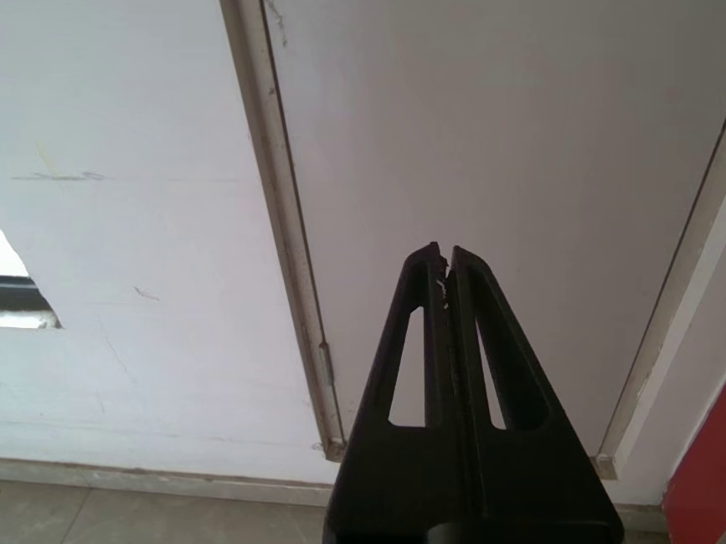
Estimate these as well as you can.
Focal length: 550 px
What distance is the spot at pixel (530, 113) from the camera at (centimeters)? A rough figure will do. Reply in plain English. The camera is separated from the spot at pixel (530, 113) by 61 cm.
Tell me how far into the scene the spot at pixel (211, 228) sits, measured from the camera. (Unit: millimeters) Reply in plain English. The depth of the spot at pixel (211, 228) is 740 mm.
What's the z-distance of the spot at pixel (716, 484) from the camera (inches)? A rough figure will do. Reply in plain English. The camera sees the spot at pixel (716, 484) at a depth of 31 in.
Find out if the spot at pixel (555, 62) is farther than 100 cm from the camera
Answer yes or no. No.
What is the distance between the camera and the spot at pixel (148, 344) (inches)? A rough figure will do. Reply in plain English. In camera coordinates, the spot at pixel (148, 344) has a depth of 36 in.
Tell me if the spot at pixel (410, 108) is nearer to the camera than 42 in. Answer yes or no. Yes.
